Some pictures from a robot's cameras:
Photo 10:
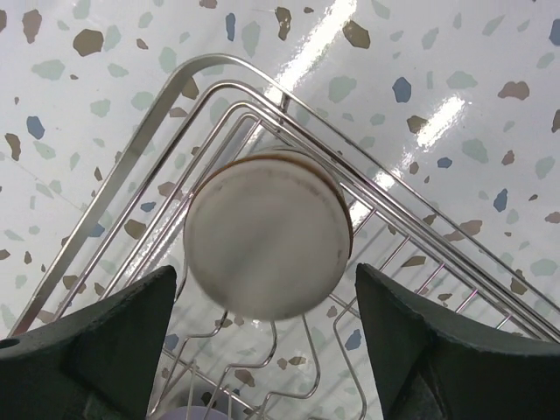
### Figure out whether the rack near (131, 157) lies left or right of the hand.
left

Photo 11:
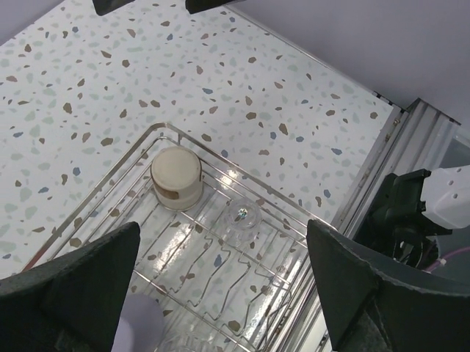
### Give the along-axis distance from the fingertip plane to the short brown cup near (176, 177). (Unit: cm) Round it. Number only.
17

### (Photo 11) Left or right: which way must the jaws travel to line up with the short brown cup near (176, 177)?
left

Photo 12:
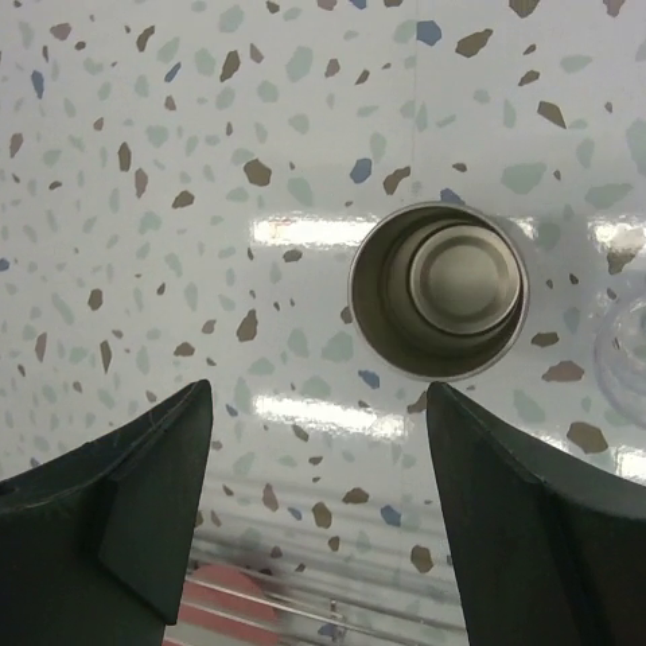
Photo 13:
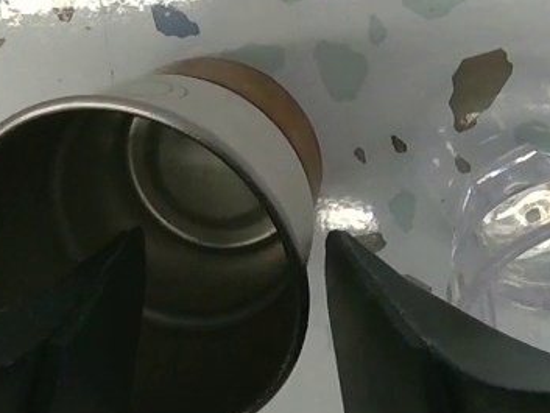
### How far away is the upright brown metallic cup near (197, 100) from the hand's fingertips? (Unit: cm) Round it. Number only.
4

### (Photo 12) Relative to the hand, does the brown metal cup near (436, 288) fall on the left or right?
right

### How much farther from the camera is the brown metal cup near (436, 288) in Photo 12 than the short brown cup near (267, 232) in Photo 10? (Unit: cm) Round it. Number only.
15

